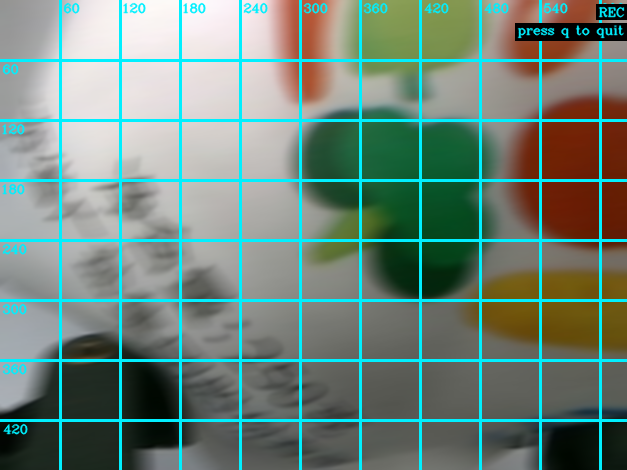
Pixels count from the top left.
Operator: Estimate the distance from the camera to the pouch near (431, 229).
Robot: About 50 mm.
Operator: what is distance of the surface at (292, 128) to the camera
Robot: About 51 mm.
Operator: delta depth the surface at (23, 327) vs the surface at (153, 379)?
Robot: About 90 mm.
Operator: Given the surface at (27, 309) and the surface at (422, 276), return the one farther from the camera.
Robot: The surface at (27, 309).
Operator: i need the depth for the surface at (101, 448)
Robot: About 57 mm.
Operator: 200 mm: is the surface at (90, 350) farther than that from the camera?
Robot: No.
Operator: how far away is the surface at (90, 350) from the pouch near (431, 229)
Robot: About 55 mm.
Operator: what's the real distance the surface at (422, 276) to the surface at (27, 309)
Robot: About 167 mm.
